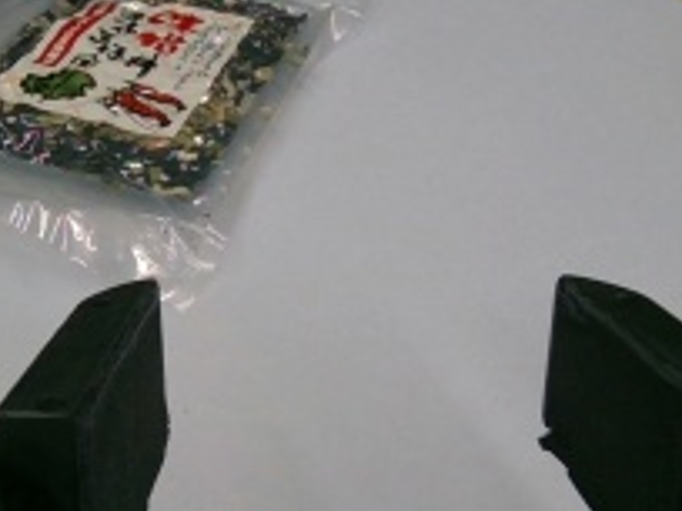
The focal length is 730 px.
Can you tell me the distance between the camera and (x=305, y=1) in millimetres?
440

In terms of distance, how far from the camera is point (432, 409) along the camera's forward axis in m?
0.251

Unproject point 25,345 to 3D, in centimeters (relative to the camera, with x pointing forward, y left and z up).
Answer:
(25.8, 11.6, -3.3)

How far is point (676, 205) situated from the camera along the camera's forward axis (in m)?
0.338

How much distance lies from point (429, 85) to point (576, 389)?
0.323 m

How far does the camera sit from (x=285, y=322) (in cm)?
27.4

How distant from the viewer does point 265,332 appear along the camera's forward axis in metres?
0.270

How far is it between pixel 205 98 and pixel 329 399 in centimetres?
17.6

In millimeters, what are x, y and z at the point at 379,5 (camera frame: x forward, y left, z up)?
(460, -23, 156)

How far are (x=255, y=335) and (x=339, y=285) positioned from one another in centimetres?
4.1

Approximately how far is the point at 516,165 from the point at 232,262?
147mm

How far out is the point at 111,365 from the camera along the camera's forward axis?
76 mm

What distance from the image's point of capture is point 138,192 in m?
0.306

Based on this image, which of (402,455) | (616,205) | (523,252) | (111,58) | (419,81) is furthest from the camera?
(419,81)

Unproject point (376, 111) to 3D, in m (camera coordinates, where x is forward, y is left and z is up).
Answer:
(0.377, -0.017, 0.073)

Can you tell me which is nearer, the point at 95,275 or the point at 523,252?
the point at 95,275

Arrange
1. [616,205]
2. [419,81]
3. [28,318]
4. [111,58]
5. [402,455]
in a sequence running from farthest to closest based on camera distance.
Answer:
[419,81]
[111,58]
[616,205]
[28,318]
[402,455]

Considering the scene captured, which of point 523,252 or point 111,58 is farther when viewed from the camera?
point 111,58

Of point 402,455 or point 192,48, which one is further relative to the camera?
point 192,48

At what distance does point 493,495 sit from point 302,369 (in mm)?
77

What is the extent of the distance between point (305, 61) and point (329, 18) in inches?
1.94

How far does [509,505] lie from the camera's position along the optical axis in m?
0.227

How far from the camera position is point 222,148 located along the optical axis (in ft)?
1.086
